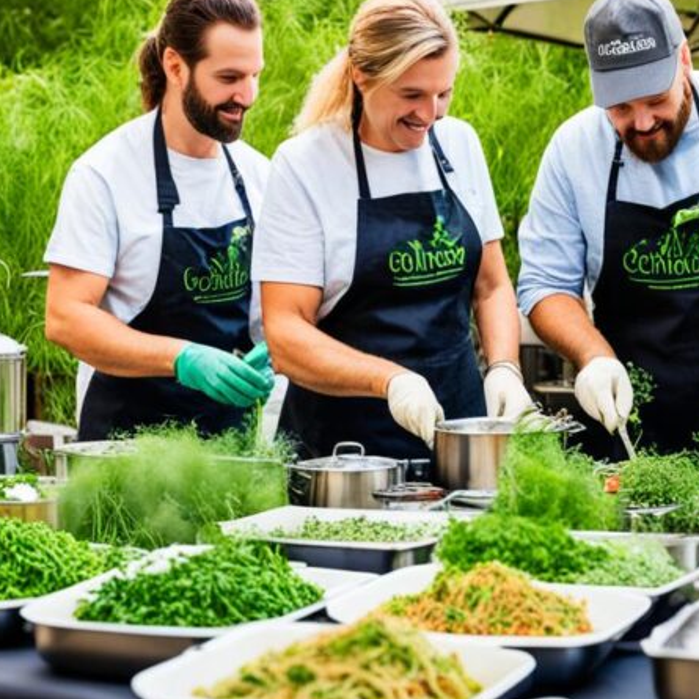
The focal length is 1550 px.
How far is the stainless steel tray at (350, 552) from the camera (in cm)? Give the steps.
Edges: (221, 527), (441, 535)
Physical size ≈ 36.1 cm
Apparent size = sqrt((441 - 221)^2 + (535 - 527)^2) = 220 px
Distance from the camera = focal length * physical size / apparent size = 1550 * 36.1 / 220 = 254.3 cm
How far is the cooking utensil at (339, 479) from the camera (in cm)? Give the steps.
Edges: (288, 475), (404, 475)
Physical size ≈ 22.1 cm
Apparent size = 404 - 288 = 116 px
Distance from the camera = focal length * physical size / apparent size = 1550 * 22.1 / 116 = 295.3 cm
